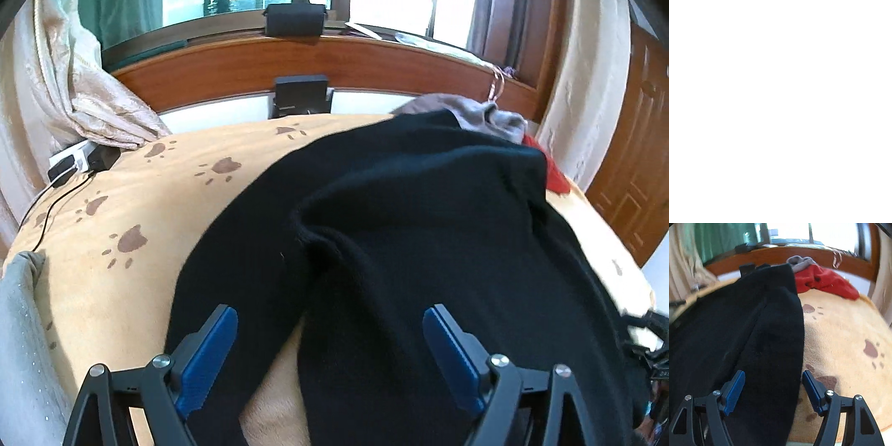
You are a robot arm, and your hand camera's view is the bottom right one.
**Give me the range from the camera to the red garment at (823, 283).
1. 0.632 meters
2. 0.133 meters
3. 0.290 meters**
3

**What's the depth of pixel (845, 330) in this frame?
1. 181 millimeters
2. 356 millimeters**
1

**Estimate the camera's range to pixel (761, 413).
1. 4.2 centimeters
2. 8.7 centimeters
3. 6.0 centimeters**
2

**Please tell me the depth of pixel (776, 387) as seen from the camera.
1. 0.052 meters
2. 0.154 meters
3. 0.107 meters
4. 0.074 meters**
3

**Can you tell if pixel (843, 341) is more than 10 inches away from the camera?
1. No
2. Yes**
1

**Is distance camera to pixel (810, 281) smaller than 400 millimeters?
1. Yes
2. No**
1

